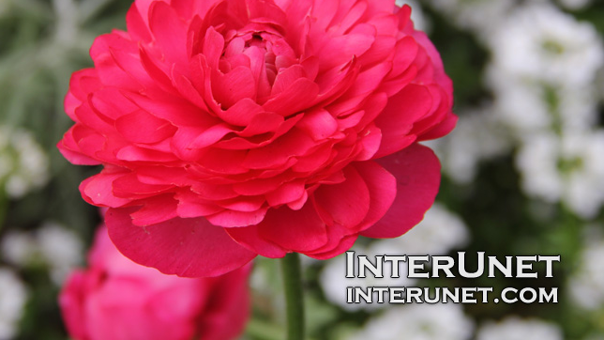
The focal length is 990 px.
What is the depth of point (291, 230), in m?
0.21
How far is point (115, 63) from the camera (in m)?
0.21
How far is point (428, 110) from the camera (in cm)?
20.7
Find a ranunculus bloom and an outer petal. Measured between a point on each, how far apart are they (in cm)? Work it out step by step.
Ranunculus bloom: pixel (259, 118), depth ≈ 20.5 cm
Outer petal: pixel (176, 245), depth ≈ 20.8 cm
Offset across the image ≈ 3.2 cm
Depth offset = 20.8 - 20.5 = 0.3 cm
Straight-line distance = √(offset across the image² + depth offset²) = √(3.2² + 0.3²) = 3.2 cm
